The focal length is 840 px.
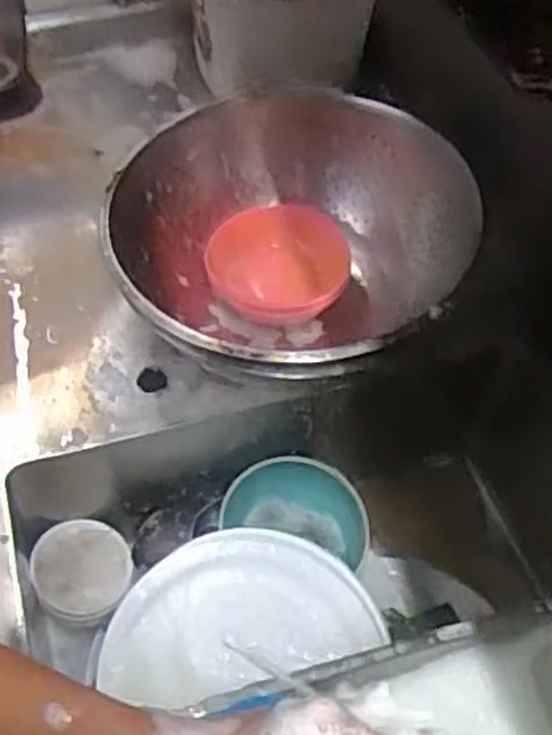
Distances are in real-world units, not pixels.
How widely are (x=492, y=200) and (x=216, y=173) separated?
342 mm

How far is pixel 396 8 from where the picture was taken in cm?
92.9

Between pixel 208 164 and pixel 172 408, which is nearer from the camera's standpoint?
pixel 172 408

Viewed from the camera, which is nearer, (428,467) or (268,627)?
(268,627)

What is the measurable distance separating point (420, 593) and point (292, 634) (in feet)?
0.578

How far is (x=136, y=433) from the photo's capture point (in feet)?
2.484

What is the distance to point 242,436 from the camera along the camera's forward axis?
80.5cm

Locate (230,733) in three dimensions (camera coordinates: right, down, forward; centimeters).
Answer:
(-2.2, 17.4, 40.5)

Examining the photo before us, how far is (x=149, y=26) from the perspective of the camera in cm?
109.8

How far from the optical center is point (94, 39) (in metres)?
1.077

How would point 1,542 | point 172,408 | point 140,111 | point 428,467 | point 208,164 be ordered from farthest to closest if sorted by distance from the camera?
point 140,111 > point 428,467 > point 208,164 > point 172,408 > point 1,542

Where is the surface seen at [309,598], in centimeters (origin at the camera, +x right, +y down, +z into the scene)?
(2.9, 21.5, 79.9)

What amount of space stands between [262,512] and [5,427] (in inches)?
10.87

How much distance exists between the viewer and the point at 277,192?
88.8cm

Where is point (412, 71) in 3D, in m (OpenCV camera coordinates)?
(0.154, -0.339, 0.976)

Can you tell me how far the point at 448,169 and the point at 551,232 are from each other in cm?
19.4

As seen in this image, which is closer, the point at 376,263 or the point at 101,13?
the point at 376,263

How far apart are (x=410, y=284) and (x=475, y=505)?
270 mm

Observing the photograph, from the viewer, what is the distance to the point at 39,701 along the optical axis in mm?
412

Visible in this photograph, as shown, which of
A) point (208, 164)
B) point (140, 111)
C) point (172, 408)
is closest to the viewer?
point (172, 408)

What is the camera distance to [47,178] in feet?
3.078

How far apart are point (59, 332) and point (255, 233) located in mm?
225

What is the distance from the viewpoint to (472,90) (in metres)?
0.970
